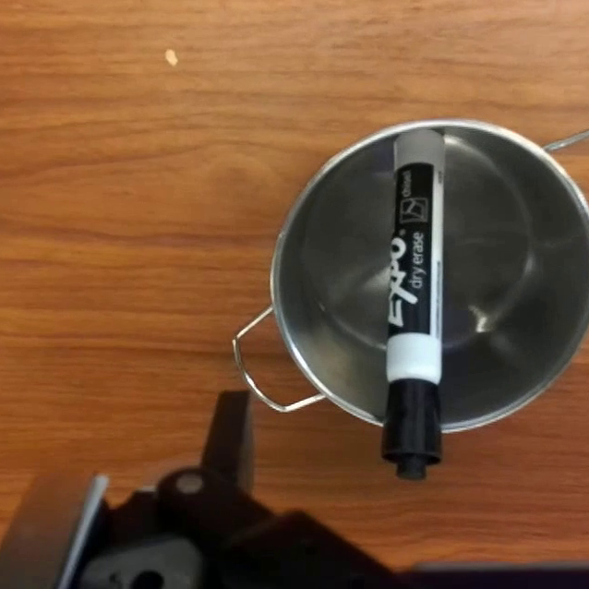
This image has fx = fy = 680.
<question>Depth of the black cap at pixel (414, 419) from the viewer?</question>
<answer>About 19.1 centimeters.</answer>
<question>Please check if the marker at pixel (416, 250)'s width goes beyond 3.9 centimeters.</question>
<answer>No</answer>
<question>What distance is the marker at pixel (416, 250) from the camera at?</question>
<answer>It's 20.9 centimeters away.</answer>
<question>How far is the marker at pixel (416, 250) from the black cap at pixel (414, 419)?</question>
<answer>Just about 5.3 centimeters.</answer>
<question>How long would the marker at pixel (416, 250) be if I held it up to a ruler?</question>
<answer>I'd put the marker at pixel (416, 250) at 10.3 centimeters.</answer>
